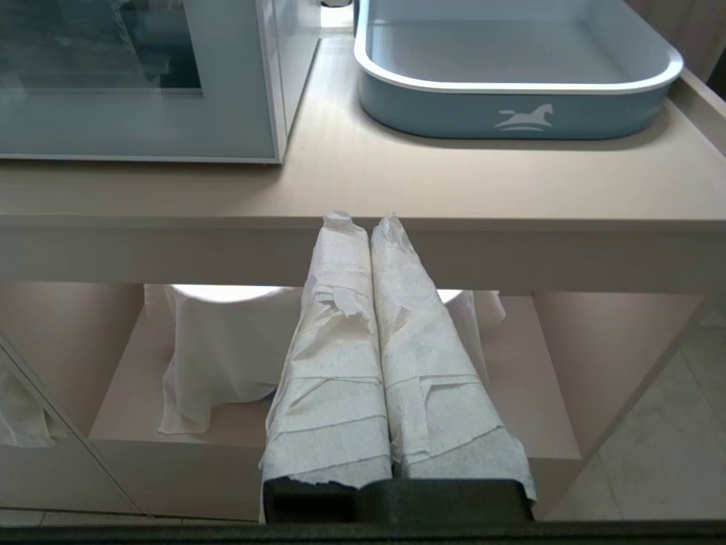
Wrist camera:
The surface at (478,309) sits 0.776 meters from the camera.
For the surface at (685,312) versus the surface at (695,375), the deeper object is the surface at (695,375).
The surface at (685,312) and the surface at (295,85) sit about 0.496 meters from each other.
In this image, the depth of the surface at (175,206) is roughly 0.441 meters.
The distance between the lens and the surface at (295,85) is 0.517 meters.
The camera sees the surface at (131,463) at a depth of 0.852 meters.
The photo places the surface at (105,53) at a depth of 0.397 meters.
